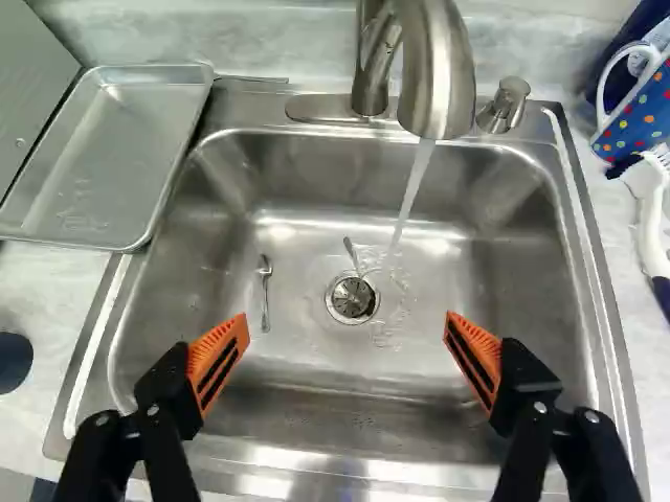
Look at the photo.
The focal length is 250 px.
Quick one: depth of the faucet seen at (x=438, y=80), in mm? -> 151 mm.
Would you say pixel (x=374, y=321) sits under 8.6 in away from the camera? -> Nope.
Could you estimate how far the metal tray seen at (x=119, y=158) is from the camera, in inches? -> 14.4 in.
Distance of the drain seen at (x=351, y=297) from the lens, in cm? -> 51.9 cm.
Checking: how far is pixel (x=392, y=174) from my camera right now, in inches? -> 17.1 in.
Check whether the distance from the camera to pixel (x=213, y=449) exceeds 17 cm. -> Yep.
